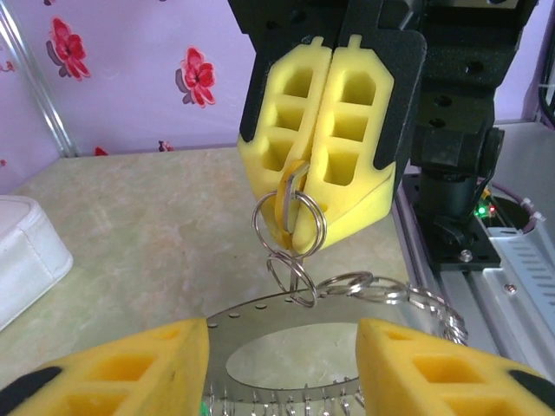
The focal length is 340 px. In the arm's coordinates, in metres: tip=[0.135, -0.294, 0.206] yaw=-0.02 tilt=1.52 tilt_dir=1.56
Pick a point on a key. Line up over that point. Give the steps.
Key: pixel (291, 185)
Where the gripper would land: below the image
Offset right in the image ≈ 0.006 m
Offset up in the image ≈ 0.026 m
Image right, in the arm's axes = (cos(yaw), sin(yaw)) = (cos(-0.02), sin(-0.02)) = (1.000, -0.020)
Image up, in the arm's axes = (-sin(yaw), cos(yaw)) = (0.020, 1.000)
Move = offset right * image right + offset up * image up = 0.006 * (1.000, -0.020) + 0.026 * (0.020, 1.000) = (0.007, 0.026) m
Goal = tip + move = (0.135, -0.294) + (0.007, 0.026) = (0.142, -0.268) m
Length of the move = sqrt(0.007^2 + 0.026^2) = 0.027 m
Lined up to begin with (within 0.02 m)? 0.027 >= 0.02, so no
